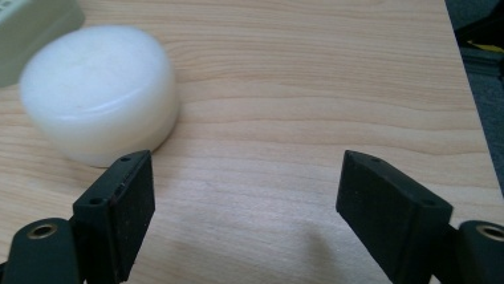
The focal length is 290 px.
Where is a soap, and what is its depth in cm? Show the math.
Pixel: (100, 93)
Edges: (33, 119), (173, 70)
Span in pixels = √((173 − 33)² + (119 − 70)²) = 148 px
Real span ≈ 6.0 cm
Depth = focal length × real span / span in pixels = 290 × 6.0 / 148 = 11.8 cm
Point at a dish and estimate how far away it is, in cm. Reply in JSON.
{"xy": [4, 33], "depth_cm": 15.6}
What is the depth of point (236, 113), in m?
0.15
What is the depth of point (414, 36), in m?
0.18
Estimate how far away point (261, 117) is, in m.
0.15
